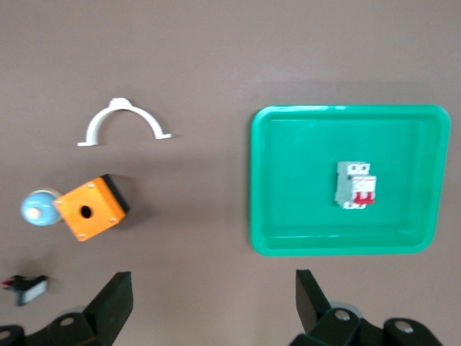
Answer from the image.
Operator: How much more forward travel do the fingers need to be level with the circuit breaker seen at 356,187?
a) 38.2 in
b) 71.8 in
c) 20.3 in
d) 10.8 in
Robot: d)
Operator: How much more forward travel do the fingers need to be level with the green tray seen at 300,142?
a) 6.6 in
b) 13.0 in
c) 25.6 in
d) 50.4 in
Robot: b)
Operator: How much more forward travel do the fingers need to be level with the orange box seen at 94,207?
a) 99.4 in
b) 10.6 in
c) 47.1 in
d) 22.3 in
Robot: b)
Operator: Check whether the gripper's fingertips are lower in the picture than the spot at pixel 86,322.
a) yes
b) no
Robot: b)
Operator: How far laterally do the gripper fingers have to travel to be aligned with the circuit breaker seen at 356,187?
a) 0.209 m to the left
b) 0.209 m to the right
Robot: b)
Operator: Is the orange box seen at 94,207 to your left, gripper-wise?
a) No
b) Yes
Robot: b)
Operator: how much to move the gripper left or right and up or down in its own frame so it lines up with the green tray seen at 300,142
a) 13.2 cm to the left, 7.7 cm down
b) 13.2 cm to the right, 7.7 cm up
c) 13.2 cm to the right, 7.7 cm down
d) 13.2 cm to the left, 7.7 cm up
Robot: b)
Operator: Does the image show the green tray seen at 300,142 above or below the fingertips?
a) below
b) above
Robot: b)
